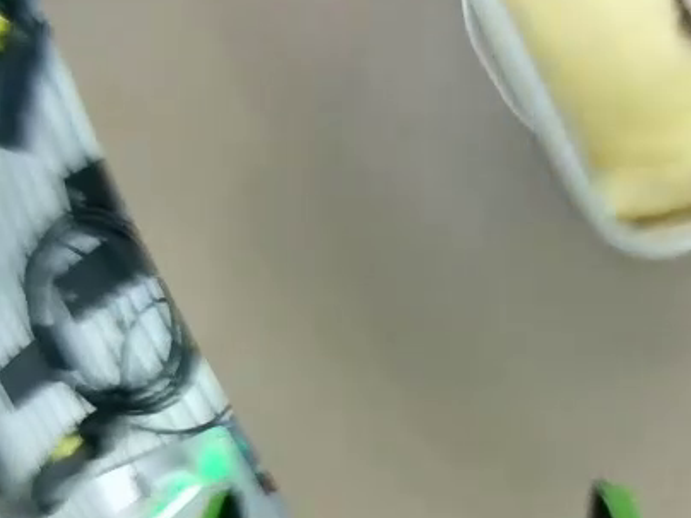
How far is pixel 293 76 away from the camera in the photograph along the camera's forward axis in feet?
1.262

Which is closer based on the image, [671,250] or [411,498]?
[671,250]

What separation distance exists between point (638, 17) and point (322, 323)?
0.267 meters

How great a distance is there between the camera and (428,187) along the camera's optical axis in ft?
1.215

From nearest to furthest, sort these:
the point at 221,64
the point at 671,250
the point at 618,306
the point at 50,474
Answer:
1. the point at 671,250
2. the point at 618,306
3. the point at 221,64
4. the point at 50,474

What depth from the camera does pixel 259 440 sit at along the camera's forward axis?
0.439 metres

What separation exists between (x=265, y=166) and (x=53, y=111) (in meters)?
0.365

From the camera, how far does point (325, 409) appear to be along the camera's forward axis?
0.418m

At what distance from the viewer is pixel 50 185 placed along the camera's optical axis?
63.7 cm

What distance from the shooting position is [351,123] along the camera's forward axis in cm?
37.8

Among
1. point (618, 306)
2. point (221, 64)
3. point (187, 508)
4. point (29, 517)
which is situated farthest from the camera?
point (29, 517)

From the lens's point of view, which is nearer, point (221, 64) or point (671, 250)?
point (671, 250)

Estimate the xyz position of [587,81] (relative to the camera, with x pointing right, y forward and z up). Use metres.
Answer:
(0.106, 0.258, 0.082)

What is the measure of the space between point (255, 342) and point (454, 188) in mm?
171

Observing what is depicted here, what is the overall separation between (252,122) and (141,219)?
0.370 ft

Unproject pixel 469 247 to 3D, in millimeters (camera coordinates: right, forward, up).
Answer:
(74, 369, 8)

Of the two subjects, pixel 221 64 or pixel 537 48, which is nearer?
pixel 537 48

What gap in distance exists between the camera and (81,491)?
2.282 ft

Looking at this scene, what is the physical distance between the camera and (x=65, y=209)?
62.9 centimetres

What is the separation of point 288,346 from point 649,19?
0.979 ft

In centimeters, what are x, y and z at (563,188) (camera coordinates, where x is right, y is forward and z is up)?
(12.6, 34.6, 4.3)

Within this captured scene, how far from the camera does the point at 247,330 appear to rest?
0.425m

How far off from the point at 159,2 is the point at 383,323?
27.5 cm
